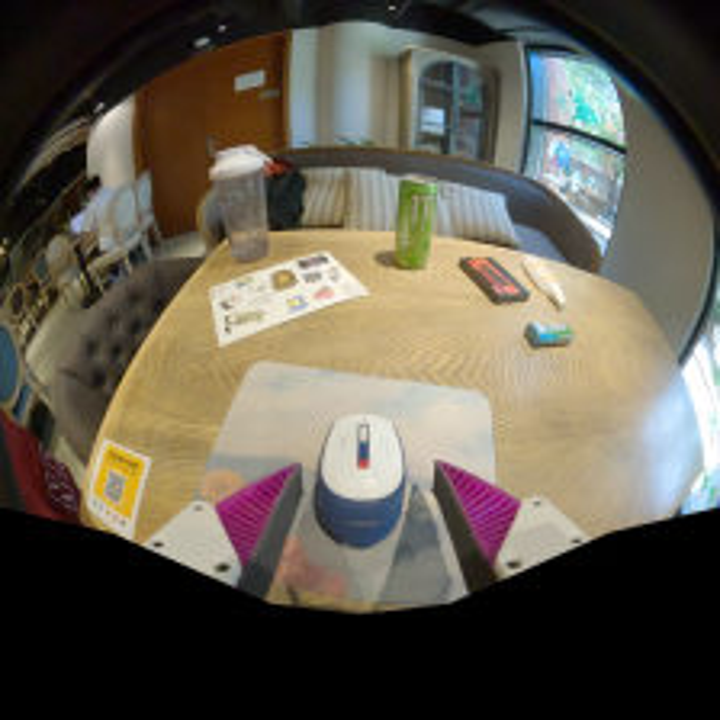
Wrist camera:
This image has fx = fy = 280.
Camera-to-spot at 374,236 range, in cm?
Answer: The spot at 374,236 sits about 53.5 cm away.
Which one's nearer, the spot at 522,486 or the spot at 271,409?
Answer: The spot at 522,486 is in front.
Tell me how far it is between the spot at 576,432 and the spot at 374,236. Report lengths in cm.
Answer: Roughly 49.7 cm.
Could you estimate how far the spot at 268,400 is from the camera, in cm?
Answer: Estimated at 27.3 cm.
